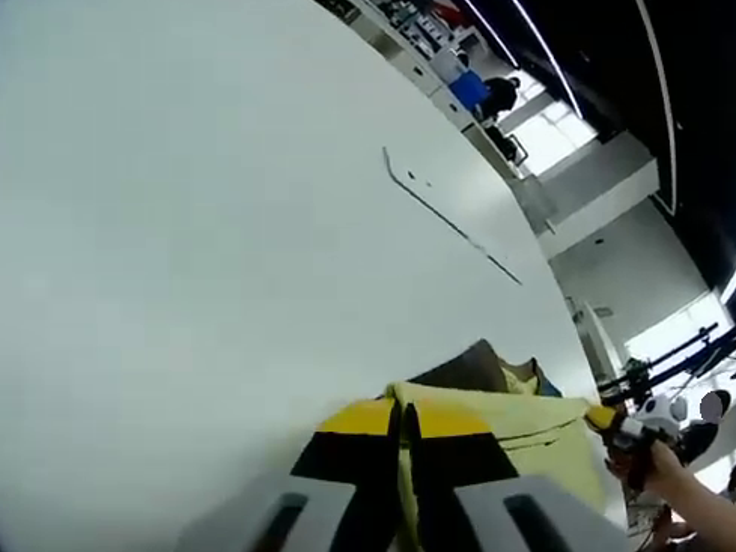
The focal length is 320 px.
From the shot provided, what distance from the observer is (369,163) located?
0.855ft

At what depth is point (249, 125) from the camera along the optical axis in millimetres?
168

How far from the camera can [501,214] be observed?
0.62m

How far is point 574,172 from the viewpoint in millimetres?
3519

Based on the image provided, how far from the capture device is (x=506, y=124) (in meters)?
5.33

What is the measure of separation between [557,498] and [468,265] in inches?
10.92

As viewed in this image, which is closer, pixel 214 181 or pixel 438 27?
pixel 214 181

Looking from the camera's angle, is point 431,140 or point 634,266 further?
point 634,266

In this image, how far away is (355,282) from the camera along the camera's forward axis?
171mm

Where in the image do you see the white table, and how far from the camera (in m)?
(175,260), 0.101 m

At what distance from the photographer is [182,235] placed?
0.11 metres

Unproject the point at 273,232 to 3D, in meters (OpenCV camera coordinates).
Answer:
(-0.045, -0.020, 0.144)

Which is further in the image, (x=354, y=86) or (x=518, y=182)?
(x=518, y=182)

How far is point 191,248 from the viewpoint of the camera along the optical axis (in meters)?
0.11

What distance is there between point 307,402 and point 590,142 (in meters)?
5.89

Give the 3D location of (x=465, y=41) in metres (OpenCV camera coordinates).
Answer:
(1.399, -3.602, 3.704)

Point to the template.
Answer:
[446, 215]

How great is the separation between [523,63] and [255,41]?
23.769 ft

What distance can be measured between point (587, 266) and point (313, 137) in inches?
201.40

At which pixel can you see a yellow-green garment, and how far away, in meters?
(533, 423), 0.198 meters
